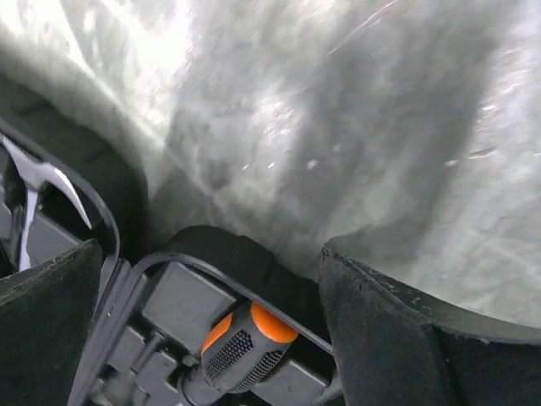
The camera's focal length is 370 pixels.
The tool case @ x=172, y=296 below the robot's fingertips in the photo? Yes.
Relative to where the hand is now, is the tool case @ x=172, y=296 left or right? Relative to the gripper, the tool case @ x=172, y=296 is on the left.
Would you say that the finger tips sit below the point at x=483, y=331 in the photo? No.
